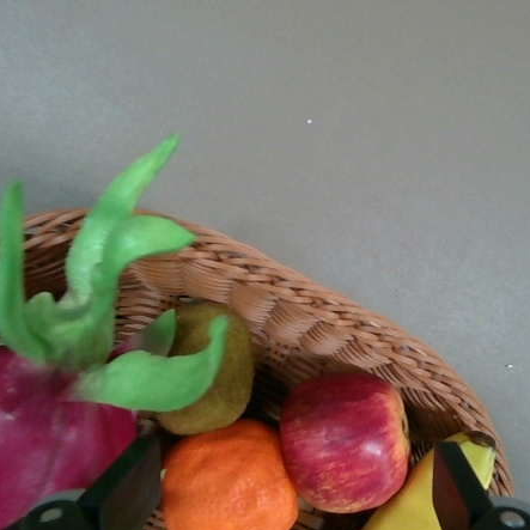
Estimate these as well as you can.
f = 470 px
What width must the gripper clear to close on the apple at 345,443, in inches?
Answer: 2.4 inches.
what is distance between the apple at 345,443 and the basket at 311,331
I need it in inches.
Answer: 2.5 inches.
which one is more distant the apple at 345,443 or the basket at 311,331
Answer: The basket.
